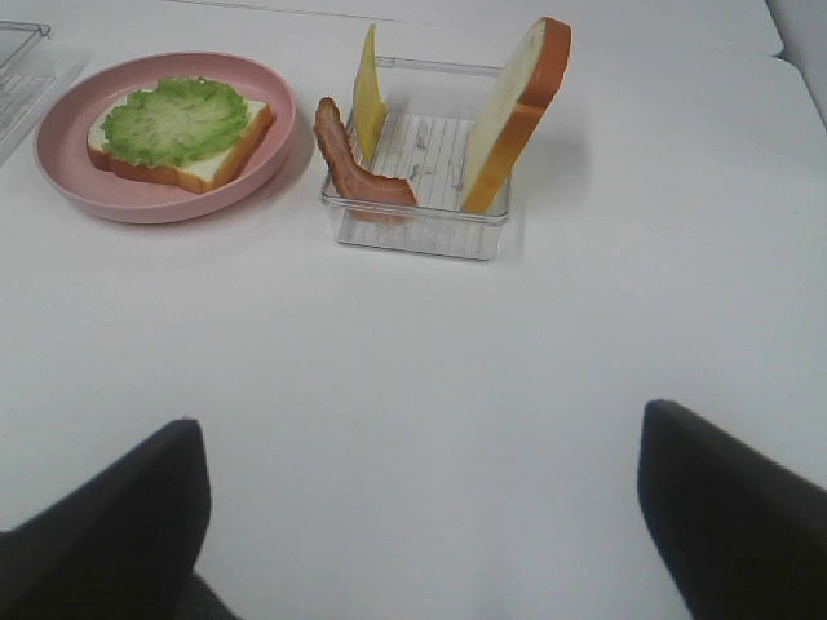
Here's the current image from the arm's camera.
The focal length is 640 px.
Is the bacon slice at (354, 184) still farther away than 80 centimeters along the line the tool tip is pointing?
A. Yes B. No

B

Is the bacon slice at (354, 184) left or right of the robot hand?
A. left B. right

A

